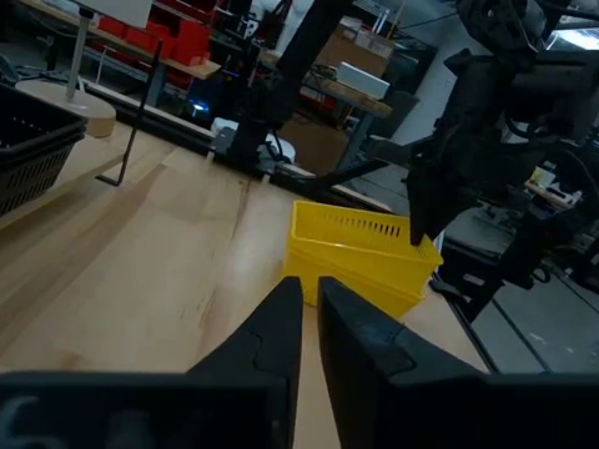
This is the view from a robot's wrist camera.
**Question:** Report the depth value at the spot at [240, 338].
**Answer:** 7.0 cm

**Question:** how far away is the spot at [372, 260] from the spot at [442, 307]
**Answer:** 23.9 cm

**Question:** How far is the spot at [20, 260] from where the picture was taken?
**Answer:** 31.9 cm

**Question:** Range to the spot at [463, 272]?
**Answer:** 82.3 cm

